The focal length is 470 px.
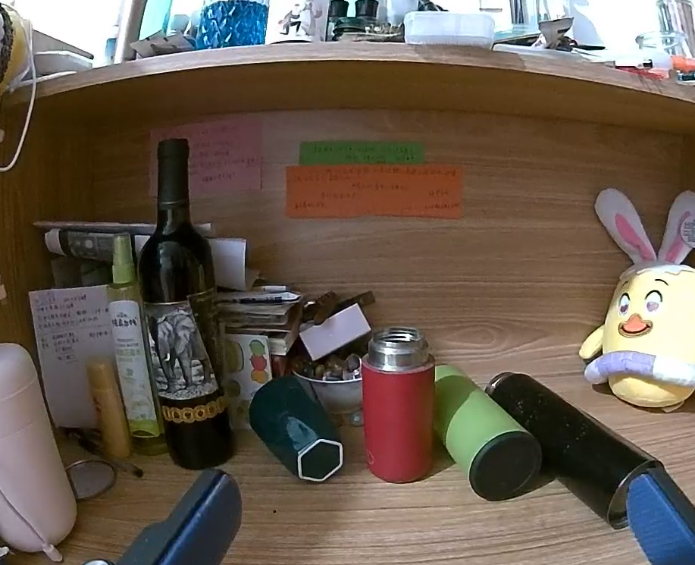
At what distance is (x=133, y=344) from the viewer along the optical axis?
0.415 meters

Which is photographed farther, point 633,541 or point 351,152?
point 351,152

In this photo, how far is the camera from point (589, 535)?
28.3 cm

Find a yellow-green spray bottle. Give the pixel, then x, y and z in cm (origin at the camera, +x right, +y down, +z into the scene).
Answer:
(132, 352), at (-21.2, 6.0, 41.6)

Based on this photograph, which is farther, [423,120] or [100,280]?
[423,120]

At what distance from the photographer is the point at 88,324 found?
1.380 feet

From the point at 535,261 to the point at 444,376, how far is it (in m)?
0.217

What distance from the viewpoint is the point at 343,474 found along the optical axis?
401 millimetres

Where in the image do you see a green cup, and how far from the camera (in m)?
(485, 431), 0.347 m

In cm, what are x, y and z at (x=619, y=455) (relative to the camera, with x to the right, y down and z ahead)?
(20.3, 12.8, 29.0)

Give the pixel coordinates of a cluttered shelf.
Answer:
[405, 69]

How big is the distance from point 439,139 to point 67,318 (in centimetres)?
46.1

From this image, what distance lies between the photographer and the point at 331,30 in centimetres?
37.6

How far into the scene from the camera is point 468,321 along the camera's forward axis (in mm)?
587

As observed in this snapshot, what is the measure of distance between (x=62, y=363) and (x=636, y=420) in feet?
2.115

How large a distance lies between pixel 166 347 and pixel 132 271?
8.8 cm

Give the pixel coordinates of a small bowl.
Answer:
[329,390]

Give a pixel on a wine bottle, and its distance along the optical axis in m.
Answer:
(181, 321), 0.382 m

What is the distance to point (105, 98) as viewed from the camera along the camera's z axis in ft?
1.221

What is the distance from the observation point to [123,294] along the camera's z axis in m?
0.409

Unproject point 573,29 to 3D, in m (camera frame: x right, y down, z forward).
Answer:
(0.288, -0.364, 0.521)

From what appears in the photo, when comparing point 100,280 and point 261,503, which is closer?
point 261,503

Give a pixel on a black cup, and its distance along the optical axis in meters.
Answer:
(568, 447), 0.328 meters
